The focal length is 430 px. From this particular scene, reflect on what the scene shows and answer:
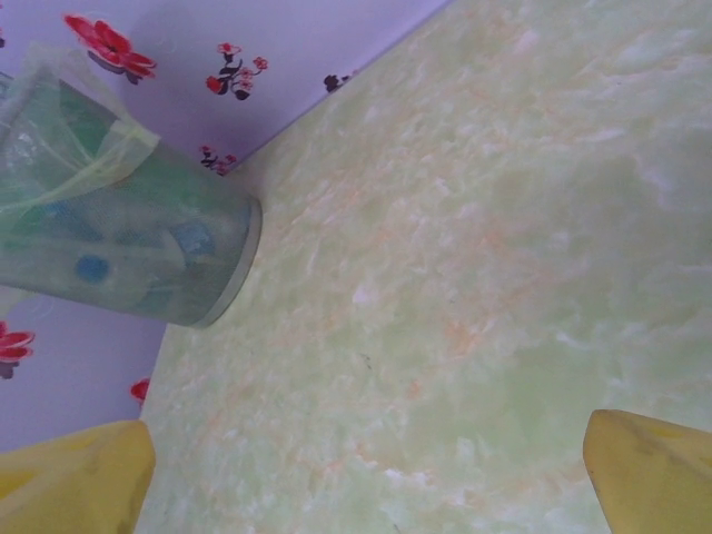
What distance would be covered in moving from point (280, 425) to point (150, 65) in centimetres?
54.8

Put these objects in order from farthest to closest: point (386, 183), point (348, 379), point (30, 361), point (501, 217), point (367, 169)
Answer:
point (30, 361)
point (367, 169)
point (386, 183)
point (348, 379)
point (501, 217)

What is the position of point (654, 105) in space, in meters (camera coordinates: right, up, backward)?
(0.172, 0.094, -0.249)

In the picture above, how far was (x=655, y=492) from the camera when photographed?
0.071 metres

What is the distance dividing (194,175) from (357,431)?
15.01 inches

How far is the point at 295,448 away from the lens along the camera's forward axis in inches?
14.61

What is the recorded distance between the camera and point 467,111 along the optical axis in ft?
1.199

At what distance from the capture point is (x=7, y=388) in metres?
0.623

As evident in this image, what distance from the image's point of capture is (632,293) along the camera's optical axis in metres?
0.222

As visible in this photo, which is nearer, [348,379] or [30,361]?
[348,379]

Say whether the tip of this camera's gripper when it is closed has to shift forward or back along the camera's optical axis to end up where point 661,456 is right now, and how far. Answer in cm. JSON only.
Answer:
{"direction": "back", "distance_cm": 2.3}

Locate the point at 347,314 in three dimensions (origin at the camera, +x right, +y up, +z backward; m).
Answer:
(-0.010, -0.041, -0.385)

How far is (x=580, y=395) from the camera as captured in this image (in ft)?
0.731

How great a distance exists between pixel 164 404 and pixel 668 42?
671 mm

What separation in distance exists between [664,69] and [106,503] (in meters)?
0.327

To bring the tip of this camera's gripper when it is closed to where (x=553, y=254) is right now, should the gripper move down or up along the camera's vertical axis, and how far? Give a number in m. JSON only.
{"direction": "up", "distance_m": 0.045}

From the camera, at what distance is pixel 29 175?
39.7 cm

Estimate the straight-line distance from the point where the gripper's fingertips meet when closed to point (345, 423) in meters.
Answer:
0.260

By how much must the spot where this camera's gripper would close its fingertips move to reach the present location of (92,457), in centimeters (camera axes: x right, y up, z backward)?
(-4.9, 0.3, 1.7)

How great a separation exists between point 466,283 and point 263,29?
447 millimetres

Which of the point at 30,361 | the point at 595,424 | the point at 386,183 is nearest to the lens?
the point at 595,424

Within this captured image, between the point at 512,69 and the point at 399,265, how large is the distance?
18.1 centimetres

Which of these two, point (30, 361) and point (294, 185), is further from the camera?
point (30, 361)

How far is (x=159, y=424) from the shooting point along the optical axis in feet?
1.975

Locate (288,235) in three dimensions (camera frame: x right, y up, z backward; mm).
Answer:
(-85, 39, -521)

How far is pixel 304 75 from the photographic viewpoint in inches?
23.90

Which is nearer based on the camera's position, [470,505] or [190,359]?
[470,505]
